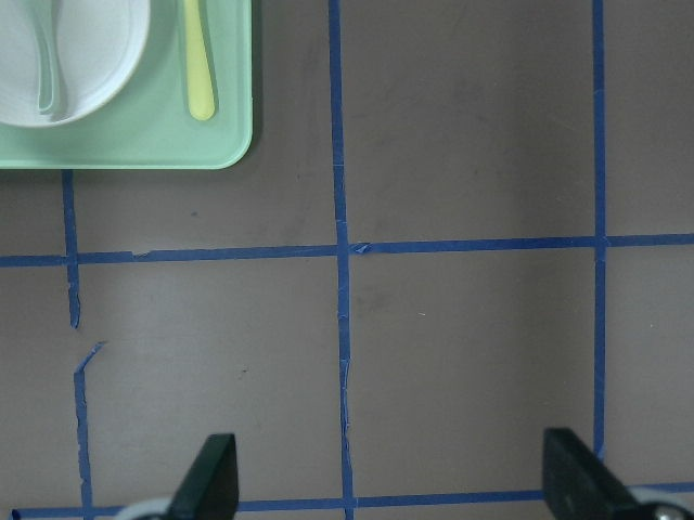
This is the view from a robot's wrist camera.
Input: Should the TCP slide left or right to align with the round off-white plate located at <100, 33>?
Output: left
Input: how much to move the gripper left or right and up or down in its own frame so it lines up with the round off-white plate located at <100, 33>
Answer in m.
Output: left 0.232 / up 0.227
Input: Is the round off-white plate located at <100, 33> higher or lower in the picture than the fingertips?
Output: higher
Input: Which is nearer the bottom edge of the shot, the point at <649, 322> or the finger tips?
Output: the finger tips
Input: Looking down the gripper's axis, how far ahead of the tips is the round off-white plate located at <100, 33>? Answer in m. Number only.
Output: 0.300
